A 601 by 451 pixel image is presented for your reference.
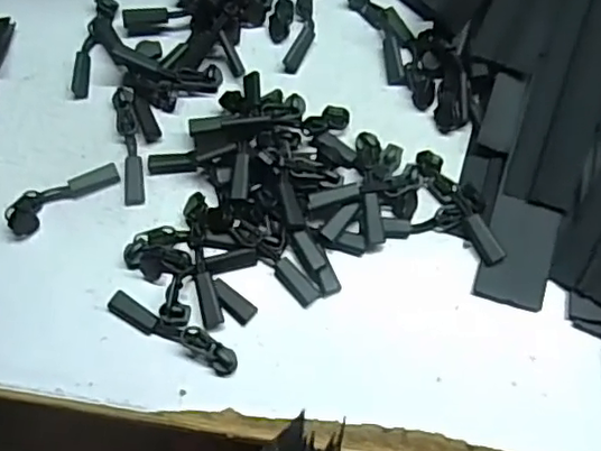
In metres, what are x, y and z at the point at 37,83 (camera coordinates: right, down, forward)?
(-0.137, -0.074, 0.346)

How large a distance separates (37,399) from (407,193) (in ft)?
0.62

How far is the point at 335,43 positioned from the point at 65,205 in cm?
16.3

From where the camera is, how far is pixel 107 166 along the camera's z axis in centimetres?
32.4

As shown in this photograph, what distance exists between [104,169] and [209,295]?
0.277 ft

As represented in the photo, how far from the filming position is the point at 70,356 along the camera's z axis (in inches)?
11.49

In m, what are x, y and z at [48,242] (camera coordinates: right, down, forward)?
(-0.118, 0.008, 0.311)

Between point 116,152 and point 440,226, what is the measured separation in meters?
0.16

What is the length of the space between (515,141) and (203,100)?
0.16 m

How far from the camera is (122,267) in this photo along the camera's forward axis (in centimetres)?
30.8

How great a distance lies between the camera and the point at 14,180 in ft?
1.06

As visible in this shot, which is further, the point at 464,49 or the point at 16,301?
the point at 464,49

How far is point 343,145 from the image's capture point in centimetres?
33.1

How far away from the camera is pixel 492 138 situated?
12.97 inches

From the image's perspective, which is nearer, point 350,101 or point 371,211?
point 371,211

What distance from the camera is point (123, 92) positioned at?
13.21 inches

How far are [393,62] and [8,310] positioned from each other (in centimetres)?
22.3

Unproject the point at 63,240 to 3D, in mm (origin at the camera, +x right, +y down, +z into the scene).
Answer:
(-112, 7, 312)

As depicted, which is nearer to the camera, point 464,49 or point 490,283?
point 490,283

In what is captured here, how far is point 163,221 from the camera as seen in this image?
0.32 meters

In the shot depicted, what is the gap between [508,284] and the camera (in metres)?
0.31
